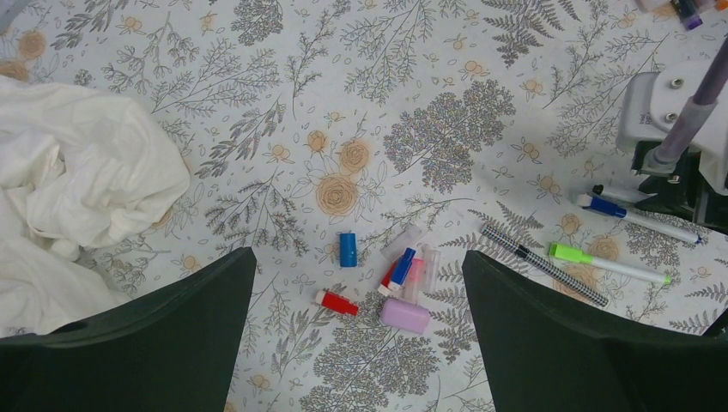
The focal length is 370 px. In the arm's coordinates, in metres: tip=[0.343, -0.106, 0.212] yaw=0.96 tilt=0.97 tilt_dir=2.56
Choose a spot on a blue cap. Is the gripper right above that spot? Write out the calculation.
Blue cap: at (347, 238)
Where the gripper would land: (371, 250)
Gap right in the picture: about -0.022 m
Gap up in the picture: about 0.012 m
Picture right, in the arm's axes = (cos(yaw), sin(yaw)) = (cos(0.96), sin(0.96)) = (0.574, 0.819)
Picture up, in the arm's axes = (-sin(yaw), cos(yaw)) = (-0.819, 0.574)
Move = gap right * picture right + gap up * picture up = -0.022 * (0.574, 0.819) + 0.012 * (-0.819, 0.574) = (-0.022, -0.011) m
Goal = tip + move = (0.343, -0.106) + (-0.022, -0.011) = (0.321, -0.117) m
Distance to move = sqrt((-0.022)^2 + (-0.011)^2) = 0.025 m
Lined up (within 0.02 m)? 0.025 >= 0.02, so no
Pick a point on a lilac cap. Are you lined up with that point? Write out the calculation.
Lilac cap: at (405, 317)
Where the gripper would land: (371, 250)
Gap right in the picture: about 0.031 m
Gap up in the picture: about -0.058 m
Picture right, in the arm's axes = (cos(yaw), sin(yaw)) = (cos(0.96), sin(0.96)) = (0.574, 0.819)
Picture up, in the arm's axes = (-sin(yaw), cos(yaw)) = (-0.819, 0.574)
Move = gap right * picture right + gap up * picture up = 0.031 * (0.574, 0.819) + (-0.058) * (-0.819, 0.574) = (0.065, -0.008) m
Goal = tip + move = (0.343, -0.106) + (0.065, -0.008) = (0.408, -0.114) m
Distance to move = sqrt(0.065^2 + (-0.008)^2) = 0.065 m
Lined up (within 0.02 m)? 0.065 >= 0.02, so no
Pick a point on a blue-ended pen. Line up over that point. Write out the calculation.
Blue-ended pen: at (603, 206)
Where the gripper would land: (371, 250)
Gap right in the picture: about 0.210 m
Gap up in the picture: about 0.041 m
Picture right, in the arm's axes = (cos(yaw), sin(yaw)) = (cos(0.96), sin(0.96)) = (0.574, 0.819)
Picture up, in the arm's axes = (-sin(yaw), cos(yaw)) = (-0.819, 0.574)
Move = gap right * picture right + gap up * picture up = 0.210 * (0.574, 0.819) + 0.041 * (-0.819, 0.574) = (0.087, 0.196) m
Goal = tip + move = (0.343, -0.106) + (0.087, 0.196) = (0.430, 0.090) m
Distance to move = sqrt(0.087^2 + 0.196^2) = 0.214 m
Already lined up (within 0.02 m)? 0.214 >= 0.02, so no
